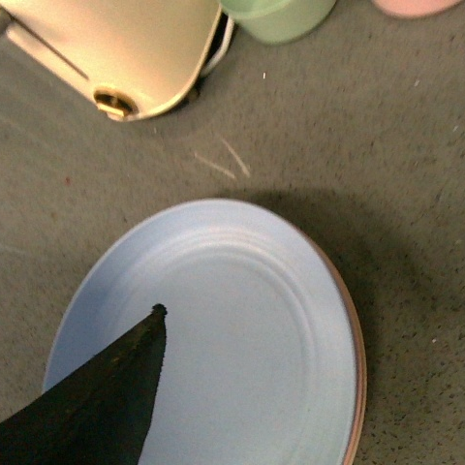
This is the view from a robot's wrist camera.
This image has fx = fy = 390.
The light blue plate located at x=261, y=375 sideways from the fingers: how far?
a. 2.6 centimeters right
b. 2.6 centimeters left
b.
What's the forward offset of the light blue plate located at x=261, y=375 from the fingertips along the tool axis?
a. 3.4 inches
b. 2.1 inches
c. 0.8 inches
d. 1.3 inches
a.
